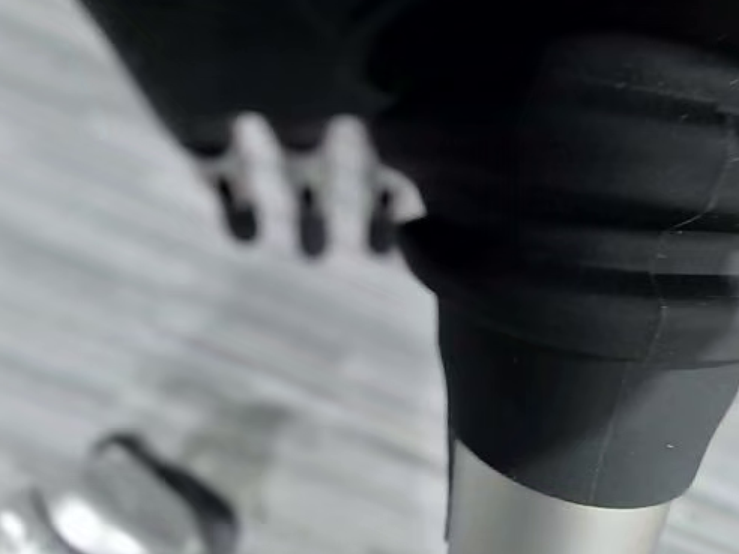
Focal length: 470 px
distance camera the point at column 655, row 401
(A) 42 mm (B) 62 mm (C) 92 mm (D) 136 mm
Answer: C
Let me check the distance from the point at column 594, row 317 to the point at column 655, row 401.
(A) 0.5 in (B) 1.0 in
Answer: B
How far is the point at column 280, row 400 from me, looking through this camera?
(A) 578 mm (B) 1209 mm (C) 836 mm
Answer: A
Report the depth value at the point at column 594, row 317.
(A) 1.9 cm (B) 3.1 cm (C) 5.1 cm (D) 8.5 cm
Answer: D
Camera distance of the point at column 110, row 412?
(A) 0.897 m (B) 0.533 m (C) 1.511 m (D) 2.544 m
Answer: B
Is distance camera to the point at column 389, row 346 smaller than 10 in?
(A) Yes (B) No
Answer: B
